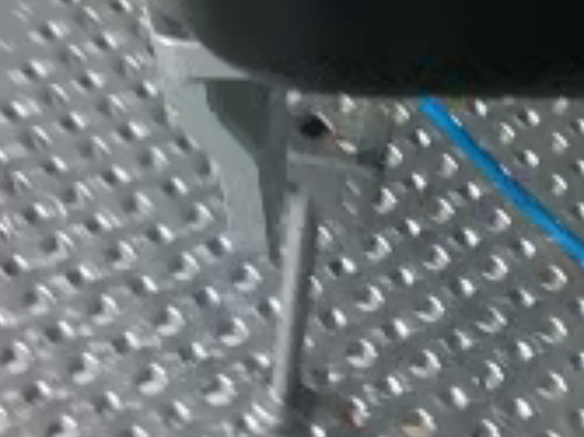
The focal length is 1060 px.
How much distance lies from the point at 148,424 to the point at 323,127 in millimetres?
132

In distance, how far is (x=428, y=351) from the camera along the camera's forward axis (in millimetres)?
332

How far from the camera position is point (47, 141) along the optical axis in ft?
1.222

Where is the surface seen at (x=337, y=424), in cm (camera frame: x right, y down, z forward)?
(1.4, 6.1, 31.7)

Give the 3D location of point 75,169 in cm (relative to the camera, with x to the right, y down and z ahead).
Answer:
(-7.2, -1.7, 36.5)

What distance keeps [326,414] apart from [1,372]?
0.314 ft

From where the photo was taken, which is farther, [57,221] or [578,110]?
[578,110]

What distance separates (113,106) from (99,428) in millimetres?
122

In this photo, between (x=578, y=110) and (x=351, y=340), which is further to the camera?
(x=578, y=110)

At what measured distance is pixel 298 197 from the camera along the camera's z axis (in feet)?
0.753

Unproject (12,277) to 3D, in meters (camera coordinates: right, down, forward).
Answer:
(-0.086, 0.018, 0.340)

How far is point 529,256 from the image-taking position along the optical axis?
1.162 ft

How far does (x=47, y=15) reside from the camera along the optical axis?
40.6cm

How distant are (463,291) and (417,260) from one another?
18 millimetres

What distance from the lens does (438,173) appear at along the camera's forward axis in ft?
1.224

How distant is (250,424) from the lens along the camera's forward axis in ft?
1.038

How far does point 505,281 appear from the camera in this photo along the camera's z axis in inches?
13.69

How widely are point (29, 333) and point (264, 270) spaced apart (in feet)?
0.240

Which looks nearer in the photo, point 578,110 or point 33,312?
point 33,312

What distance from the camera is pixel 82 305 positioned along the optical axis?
33.6 centimetres

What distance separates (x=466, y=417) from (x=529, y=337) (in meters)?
0.036
